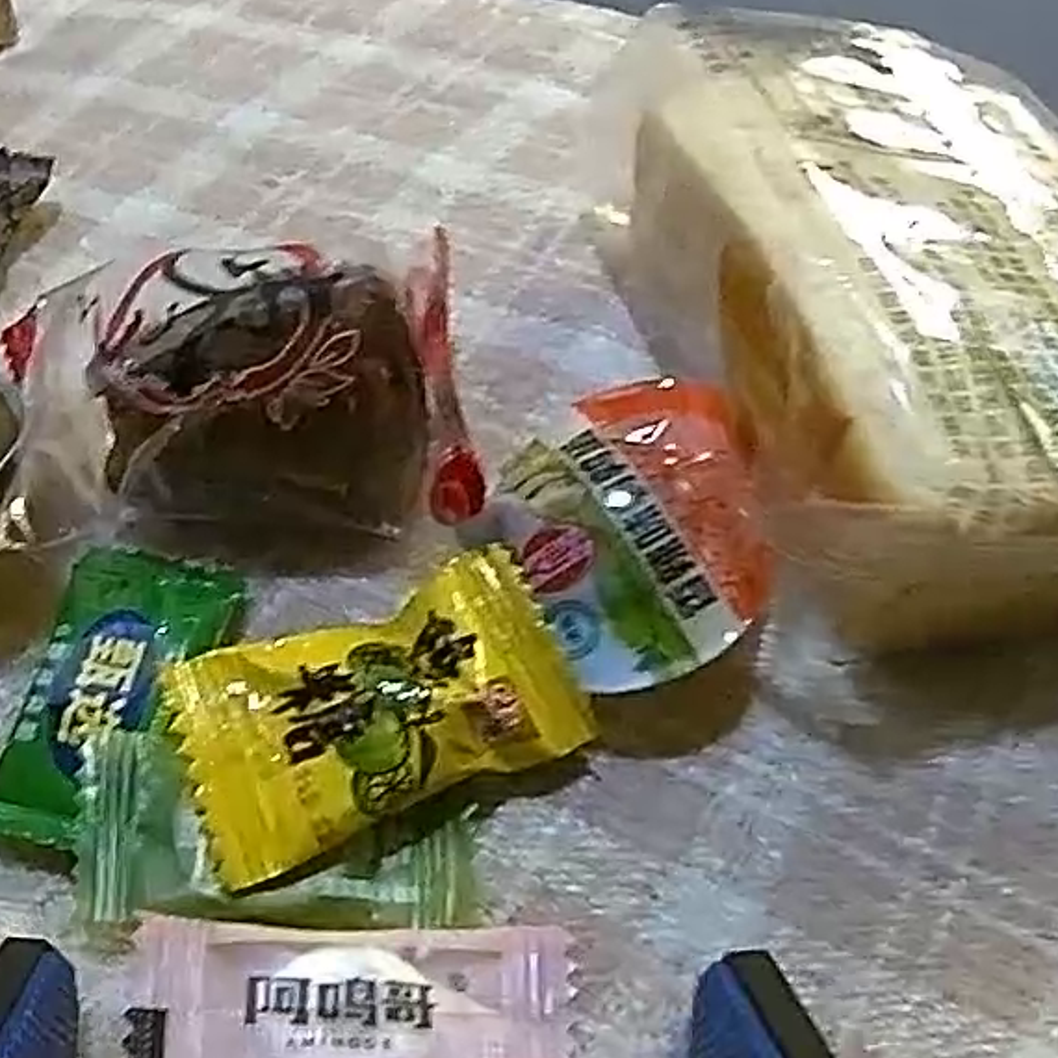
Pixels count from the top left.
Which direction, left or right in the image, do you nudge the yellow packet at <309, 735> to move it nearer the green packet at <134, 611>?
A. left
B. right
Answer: A.
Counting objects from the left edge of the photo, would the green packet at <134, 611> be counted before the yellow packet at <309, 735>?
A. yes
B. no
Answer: A.
